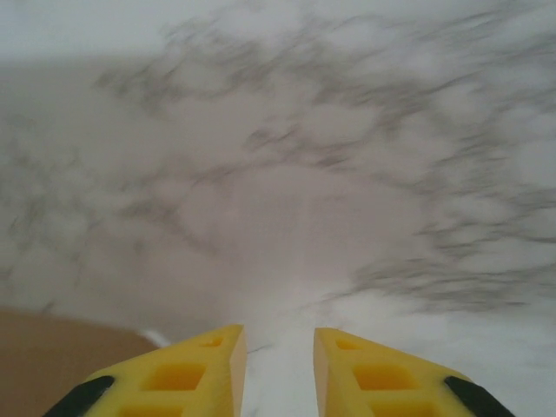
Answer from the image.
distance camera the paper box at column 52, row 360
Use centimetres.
18.3
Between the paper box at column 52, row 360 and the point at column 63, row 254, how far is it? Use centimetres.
5.7
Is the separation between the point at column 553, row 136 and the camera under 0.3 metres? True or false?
true
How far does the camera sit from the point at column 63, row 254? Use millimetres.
196
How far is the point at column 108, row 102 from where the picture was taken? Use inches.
8.3
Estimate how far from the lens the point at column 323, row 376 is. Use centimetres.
8.0
